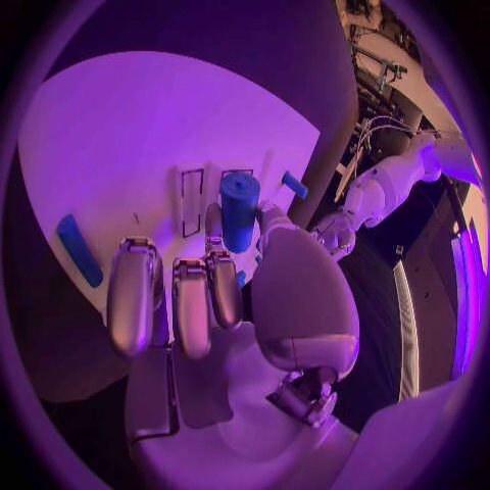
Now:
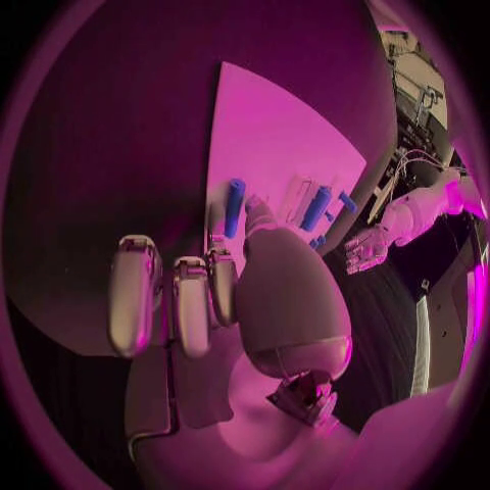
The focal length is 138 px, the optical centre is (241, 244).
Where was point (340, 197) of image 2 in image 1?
[284, 182]
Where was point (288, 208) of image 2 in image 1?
[181, 219]
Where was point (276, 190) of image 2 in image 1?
[145, 201]
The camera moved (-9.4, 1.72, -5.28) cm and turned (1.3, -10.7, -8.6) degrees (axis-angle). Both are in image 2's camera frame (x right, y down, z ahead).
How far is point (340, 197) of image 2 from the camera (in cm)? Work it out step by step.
Match in image 1: (284, 182)
Lens distortion: too large to triangulate
Depth by eye ≈ 24.2 cm
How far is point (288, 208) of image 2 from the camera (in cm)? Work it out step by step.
Match in image 1: (181, 219)
Lens distortion: too large to triangulate
Depth by eye ≈ 18.1 cm
